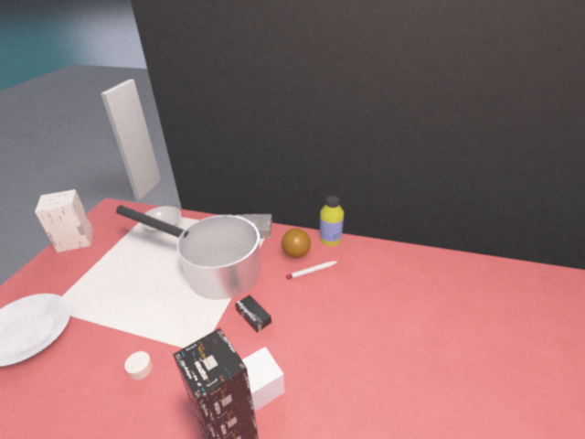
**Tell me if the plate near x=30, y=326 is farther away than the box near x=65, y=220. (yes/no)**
no

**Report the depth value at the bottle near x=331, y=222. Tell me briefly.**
Close to 0.840 meters.

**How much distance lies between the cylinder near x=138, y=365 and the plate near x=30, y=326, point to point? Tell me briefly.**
roughly 0.265 meters

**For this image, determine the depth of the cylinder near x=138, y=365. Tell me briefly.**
It's 0.615 meters away.

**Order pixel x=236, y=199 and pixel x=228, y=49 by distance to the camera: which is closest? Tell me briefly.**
Pixel x=228, y=49, by the look of it.

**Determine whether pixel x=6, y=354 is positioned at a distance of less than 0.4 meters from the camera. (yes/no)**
no

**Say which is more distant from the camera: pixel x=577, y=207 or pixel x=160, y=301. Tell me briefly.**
The farther one is pixel x=577, y=207.

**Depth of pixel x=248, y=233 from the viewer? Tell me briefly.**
I'd say 0.831 meters.

